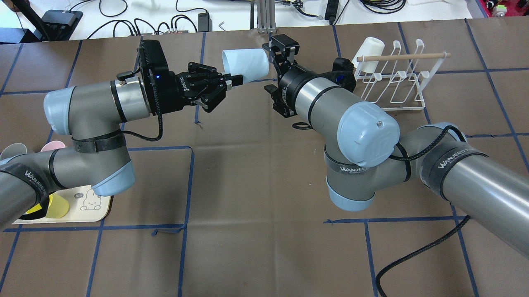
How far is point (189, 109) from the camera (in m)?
0.952
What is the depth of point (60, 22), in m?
1.231
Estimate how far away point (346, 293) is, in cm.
70.7
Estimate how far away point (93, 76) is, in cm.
103.7
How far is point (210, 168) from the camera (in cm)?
86.5
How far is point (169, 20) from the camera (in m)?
1.215
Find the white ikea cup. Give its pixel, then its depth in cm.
(371, 46), 81.9 cm
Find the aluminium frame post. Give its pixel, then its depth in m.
(266, 24), 1.034 m
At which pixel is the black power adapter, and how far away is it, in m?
(204, 22), 1.207 m
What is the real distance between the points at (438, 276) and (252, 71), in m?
0.669
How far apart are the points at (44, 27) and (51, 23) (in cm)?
5.1
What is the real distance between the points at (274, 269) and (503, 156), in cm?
73.1
